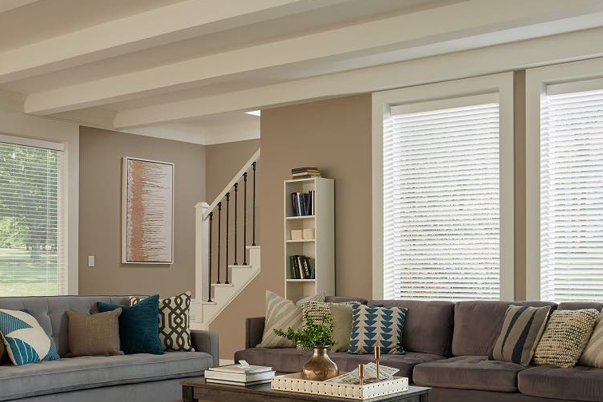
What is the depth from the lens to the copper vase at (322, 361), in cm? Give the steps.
Edges: (300, 372), (338, 372)
Actual span across the view ≈ 18.6 cm
Apparent span = 338 - 300 = 38 px
Focal length ≈ 790 px
Depth = focal length * actual span / apparent span = 790 * 18.6 / 38 = 386.7 cm
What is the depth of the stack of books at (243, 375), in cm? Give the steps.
Edges: (204, 371), (274, 377)
Actual span across the view ≈ 35.8 cm
Apparent span = sqrt((274 - 204)^2 + (377 - 371)^2) = 70 px
Depth = focal length * actual span / apparent span = 790 * 35.8 / 70 = 404.0 cm
